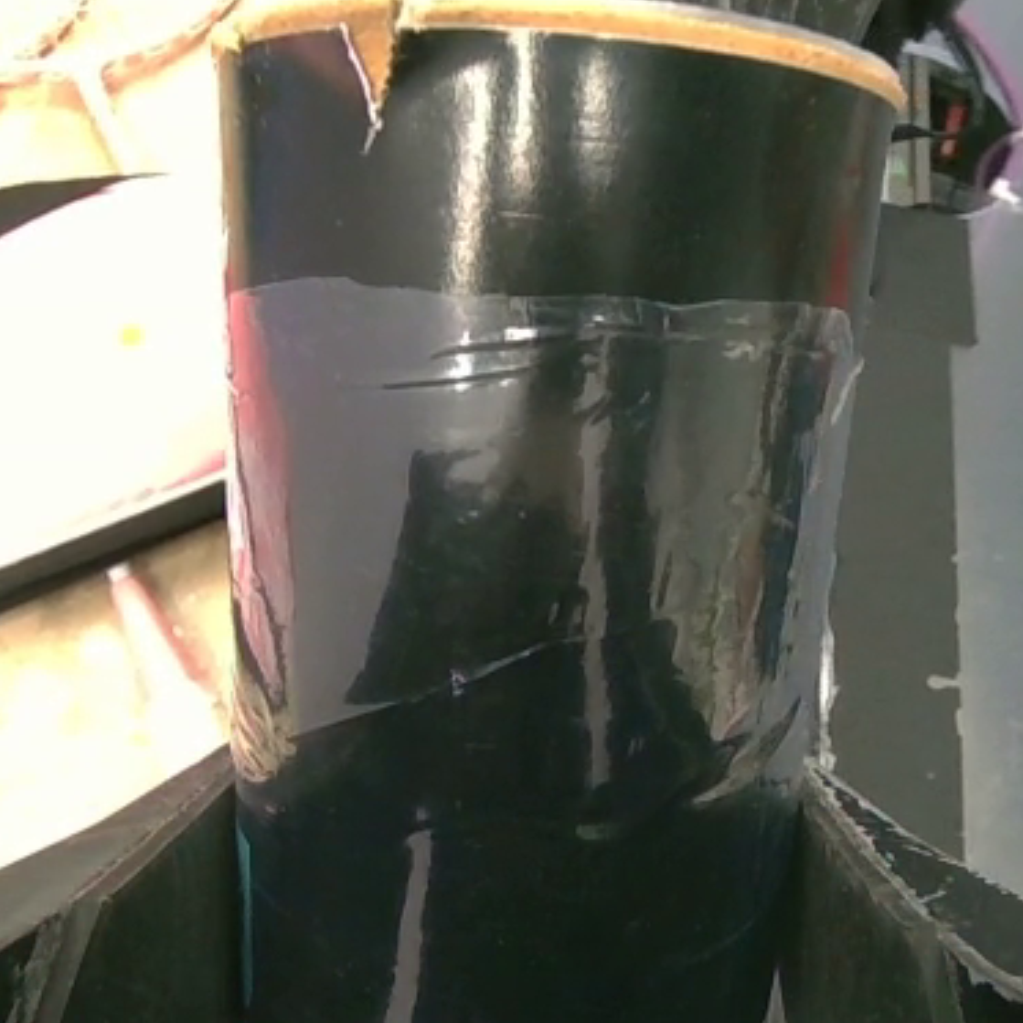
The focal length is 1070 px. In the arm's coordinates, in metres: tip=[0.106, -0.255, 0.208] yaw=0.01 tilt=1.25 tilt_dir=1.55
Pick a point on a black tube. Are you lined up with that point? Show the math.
Black tube: pixel (547, 245)
Spot straight below the gripper: (520, 767)
Gap right in the image ≈ -0.004 m
Gap up in the image ≈ 0.019 m
Image right, in the arm's axes = (cos(yaw), sin(yaw)) = (cos(0.01), sin(0.01)) = (1.000, 0.010)
Image up, in the arm's axes = (-sin(yaw), cos(yaw)) = (-0.010, 1.000)
Move = gap right × image right + gap up × image up = -0.004 × (1.000, 0.010) + 0.019 × (-0.010, 1.000) = (-0.004, 0.019) m
Goal = tip + move = (0.106, -0.255) + (-0.004, 0.019) = (0.102, -0.236) m
Length of the move = √((-0.004)² + 0.019²) = 0.019 m
Lined up (within 0.02 m)? 0.019 < 0.02, so yes
